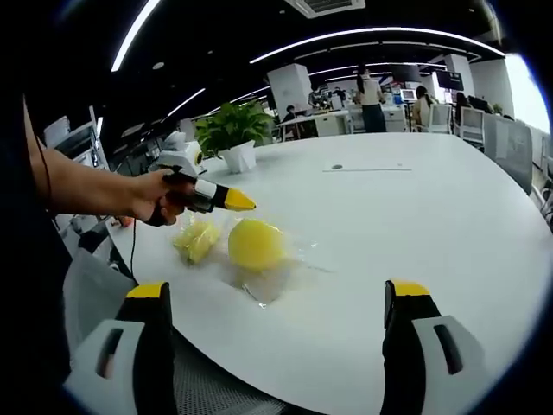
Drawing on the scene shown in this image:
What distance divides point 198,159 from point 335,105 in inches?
215.00

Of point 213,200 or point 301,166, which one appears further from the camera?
point 301,166

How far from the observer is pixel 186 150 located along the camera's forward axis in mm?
264

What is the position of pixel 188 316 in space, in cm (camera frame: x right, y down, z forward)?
(-14.0, 17.6, 22.2)

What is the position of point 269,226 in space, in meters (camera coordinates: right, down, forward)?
(-0.013, 0.034, 0.273)

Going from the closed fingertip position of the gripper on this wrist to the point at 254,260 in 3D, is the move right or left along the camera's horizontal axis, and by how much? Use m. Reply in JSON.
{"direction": "left", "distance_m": 0.046}

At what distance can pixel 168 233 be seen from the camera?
0.49m

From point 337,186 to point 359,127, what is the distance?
2.91 metres

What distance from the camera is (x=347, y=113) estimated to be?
9.088 ft

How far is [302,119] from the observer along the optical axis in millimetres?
3185

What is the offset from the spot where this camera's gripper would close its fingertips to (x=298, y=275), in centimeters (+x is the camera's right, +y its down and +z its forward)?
(2.0, 5.0, 12.7)

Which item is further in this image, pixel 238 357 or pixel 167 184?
pixel 167 184

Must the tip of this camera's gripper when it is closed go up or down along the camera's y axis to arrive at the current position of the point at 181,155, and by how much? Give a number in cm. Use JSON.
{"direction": "up", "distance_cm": 13.4}

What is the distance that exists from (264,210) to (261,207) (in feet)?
0.09

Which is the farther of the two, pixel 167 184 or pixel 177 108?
pixel 177 108

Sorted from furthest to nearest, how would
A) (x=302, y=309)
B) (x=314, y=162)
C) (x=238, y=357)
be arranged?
(x=314, y=162) → (x=302, y=309) → (x=238, y=357)

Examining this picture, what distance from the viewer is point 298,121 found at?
10.505 feet

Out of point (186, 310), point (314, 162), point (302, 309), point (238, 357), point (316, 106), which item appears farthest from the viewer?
point (316, 106)

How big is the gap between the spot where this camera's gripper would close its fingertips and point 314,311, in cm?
10.9

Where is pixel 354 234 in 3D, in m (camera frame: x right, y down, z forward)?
(0.134, 0.053, 0.294)

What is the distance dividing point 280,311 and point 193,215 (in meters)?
0.45

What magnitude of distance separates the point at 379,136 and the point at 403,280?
883mm

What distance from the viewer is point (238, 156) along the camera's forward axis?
78.0 centimetres

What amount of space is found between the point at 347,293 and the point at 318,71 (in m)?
7.08

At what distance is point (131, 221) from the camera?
711 mm

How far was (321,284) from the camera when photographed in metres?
0.23

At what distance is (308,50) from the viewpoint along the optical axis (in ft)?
12.05
